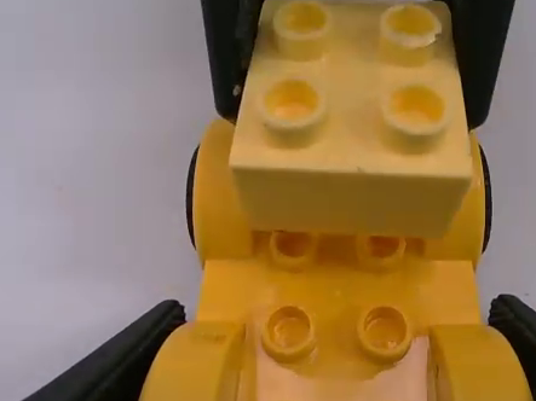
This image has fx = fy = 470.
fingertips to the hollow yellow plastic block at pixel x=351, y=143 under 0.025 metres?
No.
